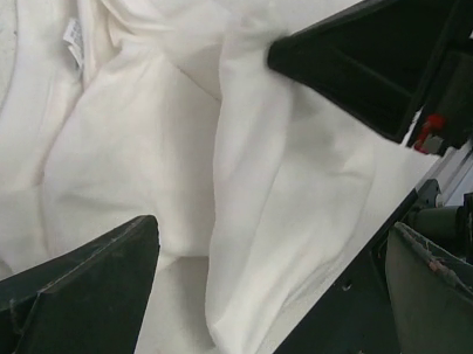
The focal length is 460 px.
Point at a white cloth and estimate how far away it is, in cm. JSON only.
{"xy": [98, 145], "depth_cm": 24.6}
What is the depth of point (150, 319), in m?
0.281
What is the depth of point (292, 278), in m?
0.319
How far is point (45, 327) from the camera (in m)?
0.082
